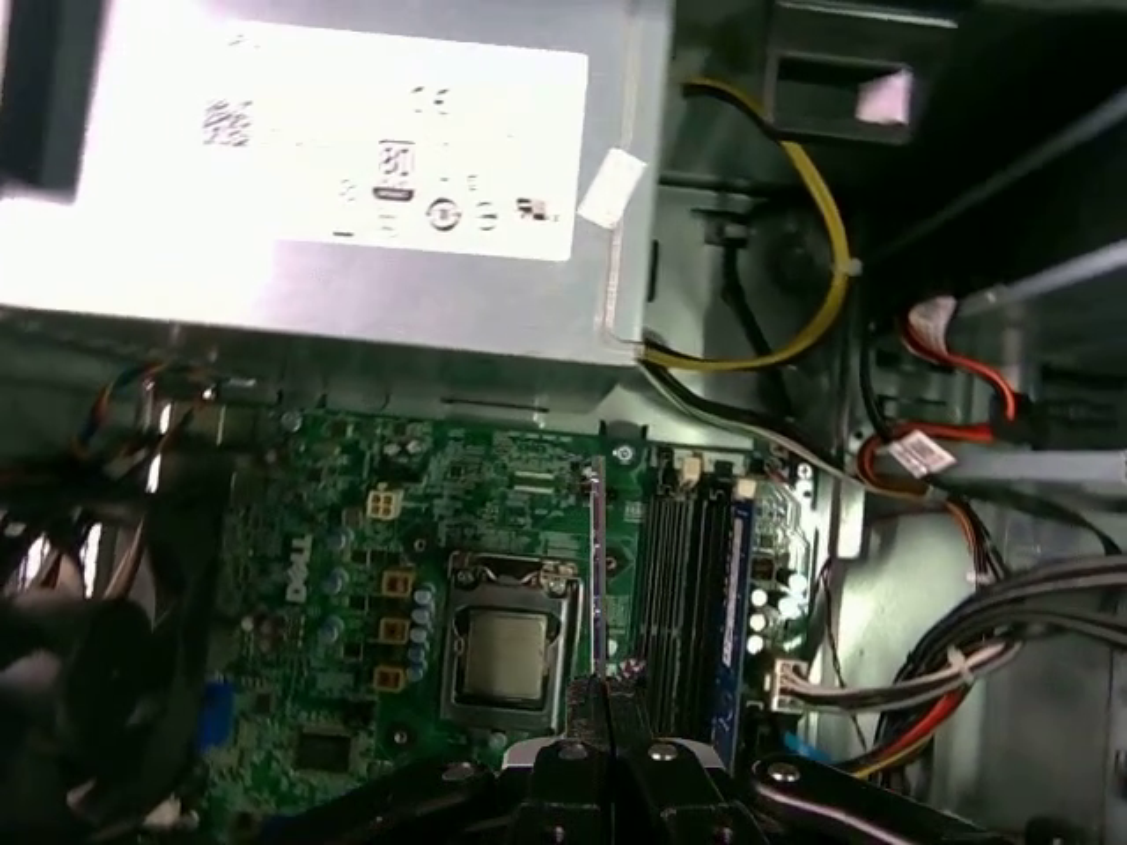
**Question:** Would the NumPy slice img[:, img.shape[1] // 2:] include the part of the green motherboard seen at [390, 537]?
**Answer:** no

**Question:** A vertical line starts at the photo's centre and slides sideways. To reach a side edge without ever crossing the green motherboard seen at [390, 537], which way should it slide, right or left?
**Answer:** right

